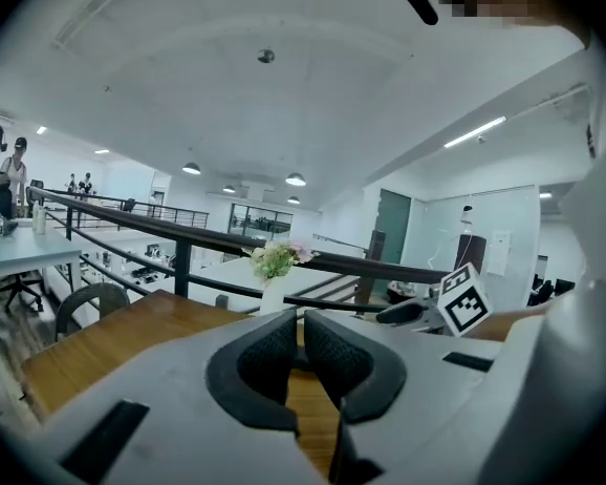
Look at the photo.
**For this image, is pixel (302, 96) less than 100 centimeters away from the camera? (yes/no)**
no

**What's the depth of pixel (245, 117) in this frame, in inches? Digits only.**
110.7

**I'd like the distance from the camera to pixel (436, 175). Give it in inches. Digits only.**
112.0

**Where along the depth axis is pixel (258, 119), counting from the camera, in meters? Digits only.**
2.876

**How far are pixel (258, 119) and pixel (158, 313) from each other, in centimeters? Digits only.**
391.6

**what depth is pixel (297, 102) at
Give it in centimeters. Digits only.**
233.2

